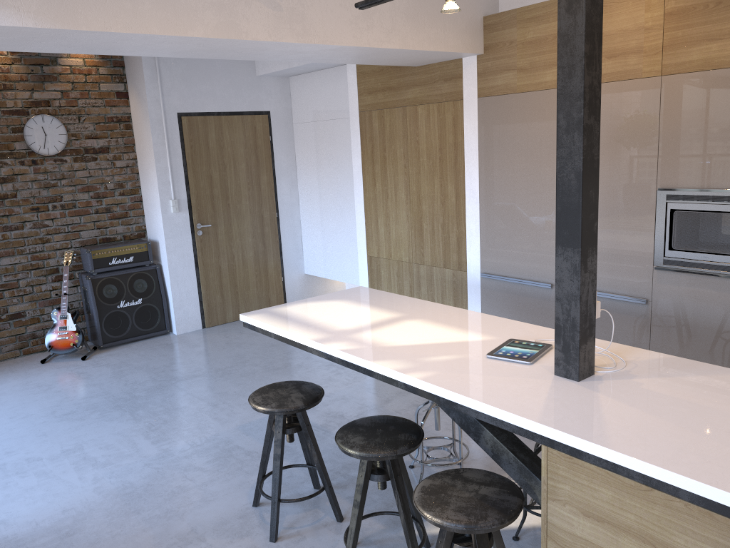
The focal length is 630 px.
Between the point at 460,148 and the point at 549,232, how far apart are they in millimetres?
877

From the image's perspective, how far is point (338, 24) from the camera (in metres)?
3.27

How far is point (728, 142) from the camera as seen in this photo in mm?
2962

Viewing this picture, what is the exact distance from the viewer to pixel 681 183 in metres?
3.16

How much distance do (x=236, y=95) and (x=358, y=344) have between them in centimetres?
438

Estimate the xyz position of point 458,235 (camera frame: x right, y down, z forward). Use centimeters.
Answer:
(65, -34, 442)

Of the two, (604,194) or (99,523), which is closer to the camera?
(99,523)

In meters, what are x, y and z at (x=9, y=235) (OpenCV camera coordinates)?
(-3.17, -0.43, 5.64)

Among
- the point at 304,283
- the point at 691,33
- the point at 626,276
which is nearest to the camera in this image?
the point at 691,33

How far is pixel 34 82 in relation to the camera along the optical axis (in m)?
5.60

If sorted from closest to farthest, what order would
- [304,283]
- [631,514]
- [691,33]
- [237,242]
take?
1. [631,514]
2. [691,33]
3. [237,242]
4. [304,283]

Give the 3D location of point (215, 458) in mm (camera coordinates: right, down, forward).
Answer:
(-874, 1022, 3701)

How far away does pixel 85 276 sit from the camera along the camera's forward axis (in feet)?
19.2

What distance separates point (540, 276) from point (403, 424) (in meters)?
1.77

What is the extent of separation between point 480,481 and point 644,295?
1832 mm

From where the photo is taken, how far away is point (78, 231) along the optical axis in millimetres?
6000

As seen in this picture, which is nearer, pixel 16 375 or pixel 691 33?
pixel 691 33

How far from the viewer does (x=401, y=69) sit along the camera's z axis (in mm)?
4570

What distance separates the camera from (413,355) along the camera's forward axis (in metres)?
2.54

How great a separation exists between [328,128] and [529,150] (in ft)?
9.52

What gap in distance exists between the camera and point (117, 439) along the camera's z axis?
13.2 feet

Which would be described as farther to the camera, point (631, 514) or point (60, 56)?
point (60, 56)

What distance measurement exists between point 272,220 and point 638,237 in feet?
13.7
